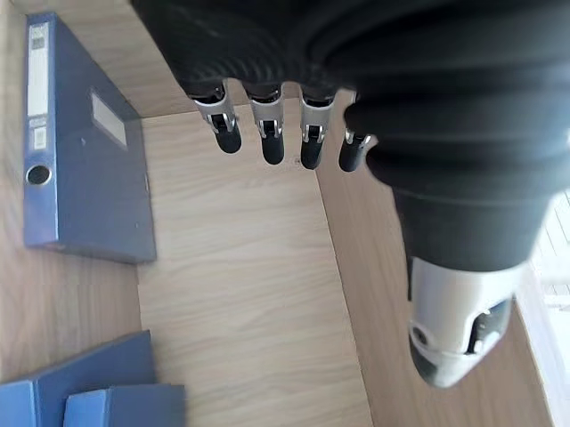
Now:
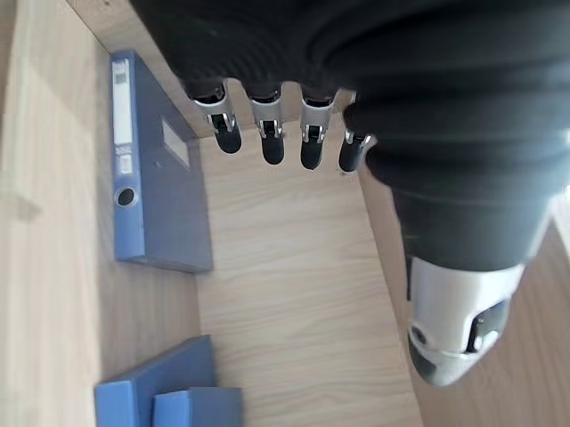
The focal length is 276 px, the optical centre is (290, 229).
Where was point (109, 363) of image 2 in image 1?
[12, 362]
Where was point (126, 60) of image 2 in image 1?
[45, 24]
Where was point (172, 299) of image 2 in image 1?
[104, 291]
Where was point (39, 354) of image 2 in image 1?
out of view
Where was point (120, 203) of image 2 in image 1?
[32, 181]
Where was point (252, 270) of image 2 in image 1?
[200, 261]
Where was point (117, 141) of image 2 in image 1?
[30, 113]
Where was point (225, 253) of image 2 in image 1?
[171, 242]
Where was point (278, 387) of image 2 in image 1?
[226, 380]
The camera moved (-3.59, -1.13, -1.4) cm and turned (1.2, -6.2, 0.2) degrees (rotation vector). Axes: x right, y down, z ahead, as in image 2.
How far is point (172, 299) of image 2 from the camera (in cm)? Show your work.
Same point in image 1: (104, 291)
Lens distortion: small
Without the rotation = (104, 291) rotated by (-1.2, 6.2, -0.2) degrees = (144, 294)
Shift in x = 144 - 172 = -28 px
Pixels from centre = 144 - 290 = -146 px
Depth = (focal length · move right - pixels from centre · move ahead) / shift = (276 · (-3.59) - (-146) · (-1.4)) / (-28) = (-990.84 - 204.4) / (-28) = -1195.24 / (-28) = 42.7 cm
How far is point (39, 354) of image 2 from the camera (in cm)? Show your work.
Same point in image 1: out of view, so can't triangulate
Depth ≈ 20.9 cm
